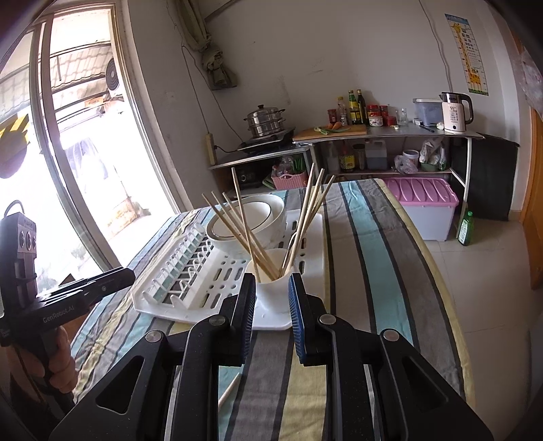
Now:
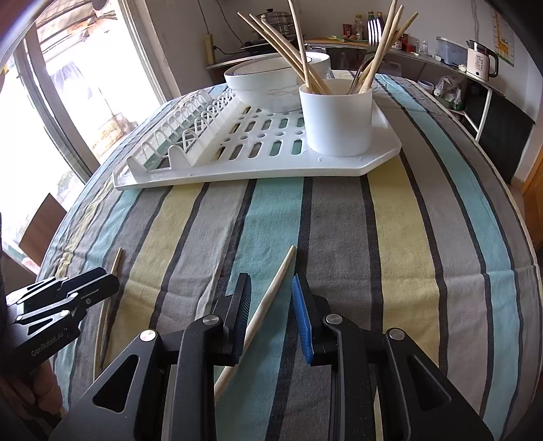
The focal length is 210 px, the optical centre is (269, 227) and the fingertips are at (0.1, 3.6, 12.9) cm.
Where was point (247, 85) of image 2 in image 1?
[221, 245]
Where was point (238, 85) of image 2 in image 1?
[215, 243]
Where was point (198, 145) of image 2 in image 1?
[191, 292]
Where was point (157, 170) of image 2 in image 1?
[164, 305]
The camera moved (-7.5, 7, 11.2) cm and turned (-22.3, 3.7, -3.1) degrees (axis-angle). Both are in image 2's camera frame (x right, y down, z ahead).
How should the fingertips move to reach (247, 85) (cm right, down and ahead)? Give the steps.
Match in image 1: (221, 245)
Lens distortion: too large to triangulate
Depth ~ 21.1 cm
Right of the camera ~ -2.7 cm
Down from the camera ~ -17.4 cm
From the fingertips = (right, down, depth) - fingertips = (-2.7, -17.4, 21.1) - (0.1, 3.6, 12.9) = (-2.8, -21.0, 8.2) cm
Between the fingers? no
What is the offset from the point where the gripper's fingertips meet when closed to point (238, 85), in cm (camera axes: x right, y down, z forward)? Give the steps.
Match in image 1: (215, 243)
Lens distortion: too large to triangulate
Depth ~ 21.8 cm
Right of the camera ~ -4.0 cm
Down from the camera ~ -18.0 cm
From the fingertips = (right, down, depth) - fingertips = (-4.0, -18.0, 21.8) - (0.1, 3.6, 12.9) = (-4.1, -21.6, 8.9) cm
Between the fingers? no
